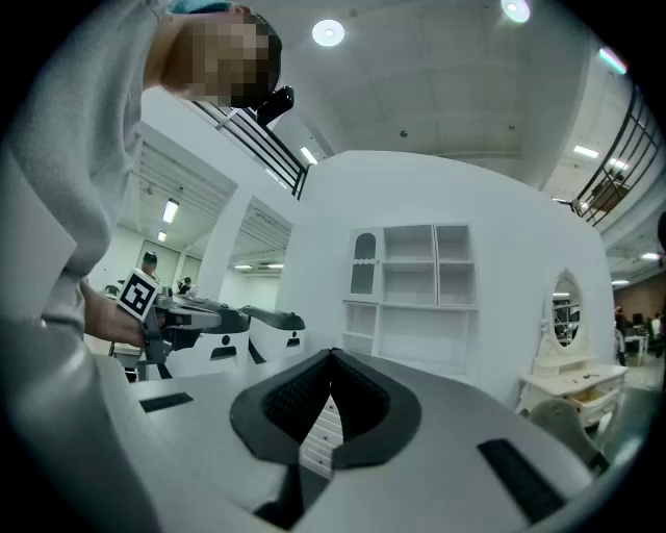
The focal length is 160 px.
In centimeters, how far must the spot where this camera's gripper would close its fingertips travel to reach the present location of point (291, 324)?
126.6

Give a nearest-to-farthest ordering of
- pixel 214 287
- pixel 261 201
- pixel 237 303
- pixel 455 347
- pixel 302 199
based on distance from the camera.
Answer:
1. pixel 455 347
2. pixel 214 287
3. pixel 261 201
4. pixel 302 199
5. pixel 237 303

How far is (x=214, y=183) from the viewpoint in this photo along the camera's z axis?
1.486 m

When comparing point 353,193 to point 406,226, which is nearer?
point 406,226

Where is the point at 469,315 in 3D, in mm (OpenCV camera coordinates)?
(1037, 347, 945)

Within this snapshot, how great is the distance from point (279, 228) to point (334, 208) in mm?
1213

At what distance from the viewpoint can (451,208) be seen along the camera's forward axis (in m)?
1.254

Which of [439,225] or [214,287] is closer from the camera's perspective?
[439,225]

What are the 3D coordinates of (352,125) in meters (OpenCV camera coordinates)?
(0.504, -3.788, 3.239)

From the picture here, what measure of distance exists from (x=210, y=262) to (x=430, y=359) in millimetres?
2178

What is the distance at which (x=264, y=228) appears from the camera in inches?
106.93

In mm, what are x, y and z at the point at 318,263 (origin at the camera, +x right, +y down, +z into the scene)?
(-161, -72, 1797)

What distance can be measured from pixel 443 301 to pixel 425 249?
476mm

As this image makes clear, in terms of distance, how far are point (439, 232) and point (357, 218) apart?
2.942ft

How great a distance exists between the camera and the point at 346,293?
1255 mm

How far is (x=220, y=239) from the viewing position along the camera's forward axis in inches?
56.31

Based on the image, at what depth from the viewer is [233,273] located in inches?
234.13

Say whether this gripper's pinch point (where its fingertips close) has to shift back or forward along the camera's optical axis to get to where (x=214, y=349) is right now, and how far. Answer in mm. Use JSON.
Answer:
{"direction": "forward", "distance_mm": 562}

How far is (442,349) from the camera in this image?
1009mm

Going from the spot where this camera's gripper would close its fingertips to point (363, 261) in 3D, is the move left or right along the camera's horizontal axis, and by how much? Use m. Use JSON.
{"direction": "right", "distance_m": 0.257}

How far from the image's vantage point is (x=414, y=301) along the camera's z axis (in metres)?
1.219

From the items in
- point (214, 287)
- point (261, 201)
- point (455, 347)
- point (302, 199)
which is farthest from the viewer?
point (302, 199)

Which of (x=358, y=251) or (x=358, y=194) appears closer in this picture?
(x=358, y=251)

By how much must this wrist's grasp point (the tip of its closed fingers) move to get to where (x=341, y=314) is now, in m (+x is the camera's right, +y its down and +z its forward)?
(0.078, 0.308, 1.132)

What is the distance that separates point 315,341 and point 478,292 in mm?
1449

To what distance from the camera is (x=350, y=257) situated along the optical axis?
1.336 metres

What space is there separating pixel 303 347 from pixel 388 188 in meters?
1.941
